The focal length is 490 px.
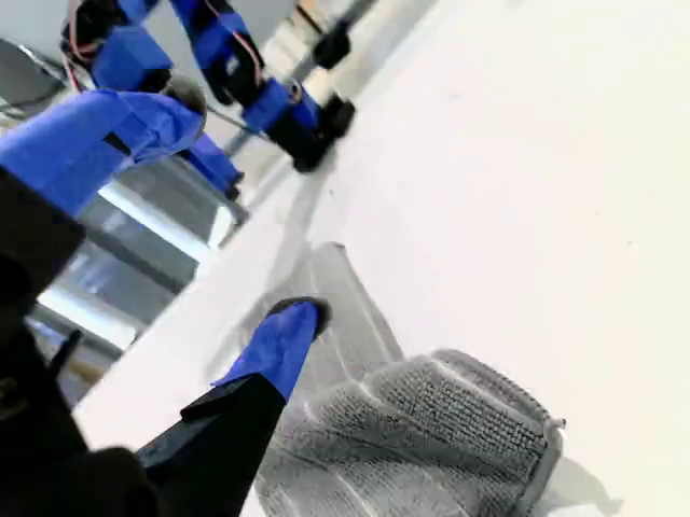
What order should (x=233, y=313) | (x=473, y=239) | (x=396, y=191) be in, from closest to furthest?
1. (x=473, y=239)
2. (x=396, y=191)
3. (x=233, y=313)

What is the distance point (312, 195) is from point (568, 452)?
0.47 m

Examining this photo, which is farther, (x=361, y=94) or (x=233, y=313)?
(x=361, y=94)

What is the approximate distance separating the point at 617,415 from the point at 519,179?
16.4 centimetres

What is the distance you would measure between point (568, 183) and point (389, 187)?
0.20m

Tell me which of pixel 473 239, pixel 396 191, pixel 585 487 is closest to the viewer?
pixel 585 487

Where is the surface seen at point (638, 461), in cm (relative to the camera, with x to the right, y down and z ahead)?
(9.2, 6.5, 15.6)

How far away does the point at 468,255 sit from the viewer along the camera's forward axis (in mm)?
289

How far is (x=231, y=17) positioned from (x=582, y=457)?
0.55m

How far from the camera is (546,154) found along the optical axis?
29.2 centimetres

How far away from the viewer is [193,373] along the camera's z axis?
554 millimetres

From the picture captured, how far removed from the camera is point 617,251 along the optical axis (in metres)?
0.21

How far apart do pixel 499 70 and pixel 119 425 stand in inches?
24.73

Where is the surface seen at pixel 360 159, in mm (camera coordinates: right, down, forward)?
(13, -111, 549)

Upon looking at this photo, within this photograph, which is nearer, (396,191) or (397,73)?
(396,191)

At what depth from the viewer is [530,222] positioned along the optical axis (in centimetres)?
26.5

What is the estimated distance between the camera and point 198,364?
21.84 inches

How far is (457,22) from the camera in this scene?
58.2cm

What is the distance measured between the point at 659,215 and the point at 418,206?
0.19 metres

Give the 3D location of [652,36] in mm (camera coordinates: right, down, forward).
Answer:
(177, -130, 284)

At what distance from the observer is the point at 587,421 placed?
17.6 cm

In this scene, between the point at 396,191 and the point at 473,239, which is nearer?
the point at 473,239

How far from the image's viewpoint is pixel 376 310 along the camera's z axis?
33.0 cm
